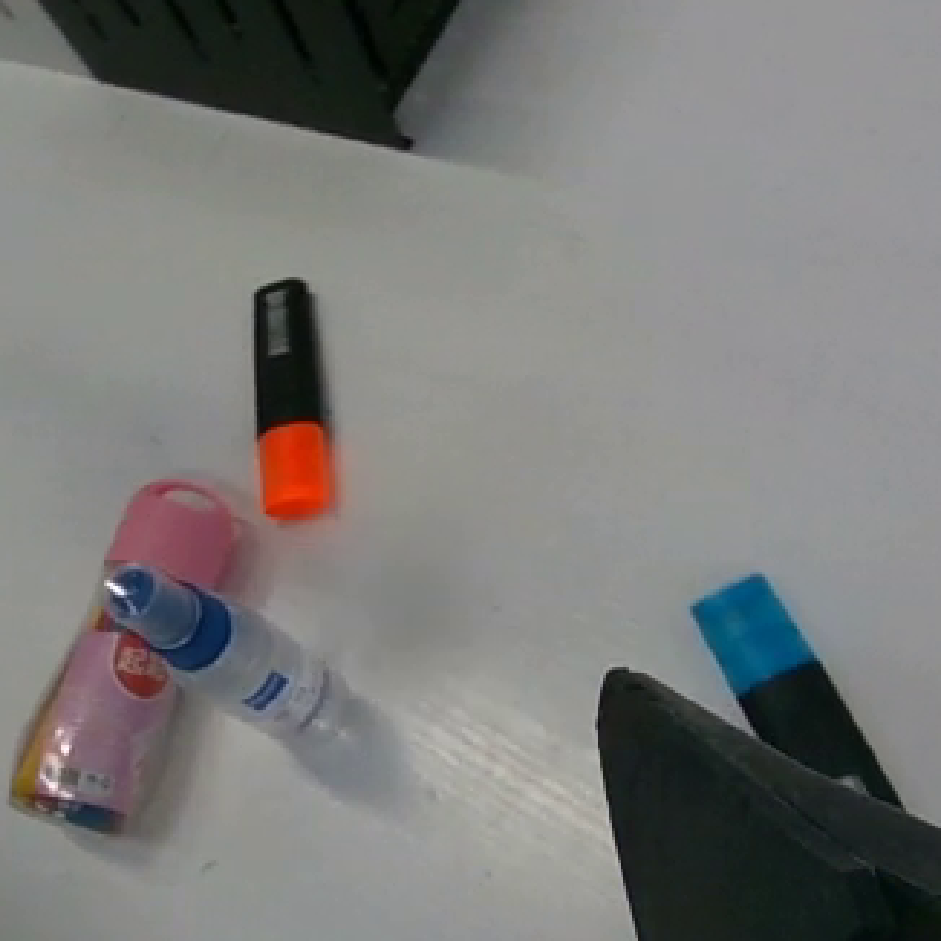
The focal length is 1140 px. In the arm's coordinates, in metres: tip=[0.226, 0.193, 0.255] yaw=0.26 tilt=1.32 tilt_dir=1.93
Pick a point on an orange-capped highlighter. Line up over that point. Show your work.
Orange-capped highlighter: pixel (290, 399)
Going straight down, the gripper lands at: (582, 912)
Offset right in the image ≈ -0.091 m
Offset up in the image ≈ 0.192 m
Image right, in the arm's axes = (cos(yaw), sin(yaw)) = (cos(0.26), sin(0.26)) = (0.966, 0.257)
Image up, in the arm's axes = (-sin(yaw), cos(yaw)) = (-0.257, 0.966)
Move = offset right × image right + offset up × image up = -0.091 × (0.966, 0.257) + 0.192 × (-0.257, 0.966) = (-0.137, 0.162) m
Target = tip + move = (0.226, 0.193) + (-0.137, 0.162) = (0.089, 0.355) m
Length of the move = √((-0.137)² + 0.162²) = 0.212 m
Lined up already (within 0.02 m)? 0.212 ≥ 0.02, so no
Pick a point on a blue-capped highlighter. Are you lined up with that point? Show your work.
Blue-capped highlighter: pixel (780, 679)
Going straight down, the gripper lands at: (582, 912)
Offset right in the image ≈ 0.068 m
Offset up in the image ≈ 0.062 m
Image right, in the arm's axes = (cos(yaw), sin(yaw)) = (cos(0.26), sin(0.26)) = (0.966, 0.257)
Image up, in the arm's axes = (-sin(yaw), cos(yaw)) = (-0.257, 0.966)
Move = offset right × image right + offset up × image up = 0.068 × (0.966, 0.257) + 0.062 × (-0.257, 0.966) = (0.050, 0.077) m
Target = tip + move = (0.226, 0.193) + (0.050, 0.077) = (0.276, 0.270) m
Length of the move = √(0.050² + 0.077²) = 0.092 m
Lined up (within 0.02 m)? 0.092 ≥ 0.02, so no
